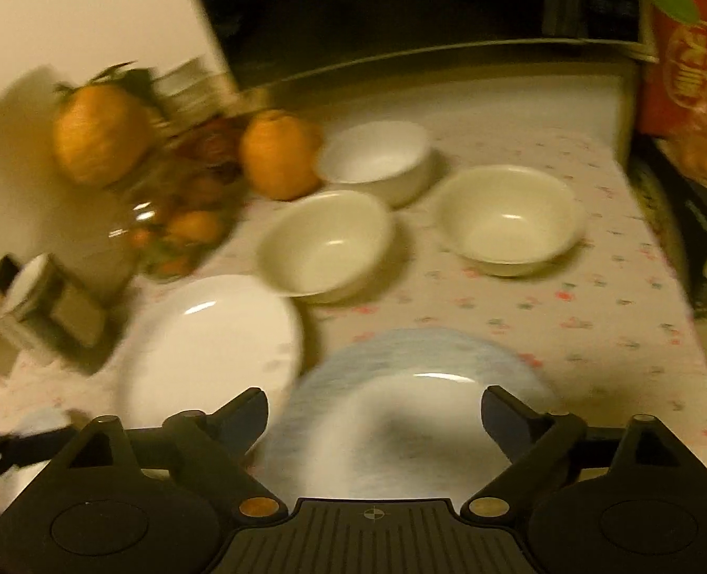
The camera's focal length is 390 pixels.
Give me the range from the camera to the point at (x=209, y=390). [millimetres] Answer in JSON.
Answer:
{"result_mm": 289}
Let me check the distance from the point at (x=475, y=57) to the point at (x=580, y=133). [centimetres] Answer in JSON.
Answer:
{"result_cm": 14.8}
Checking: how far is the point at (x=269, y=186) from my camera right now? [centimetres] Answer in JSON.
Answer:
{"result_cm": 40.1}
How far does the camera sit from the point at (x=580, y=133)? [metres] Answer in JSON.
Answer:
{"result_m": 0.369}
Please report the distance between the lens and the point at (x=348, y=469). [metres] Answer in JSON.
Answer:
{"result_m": 0.224}
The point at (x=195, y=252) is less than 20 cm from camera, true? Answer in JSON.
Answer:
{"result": false}
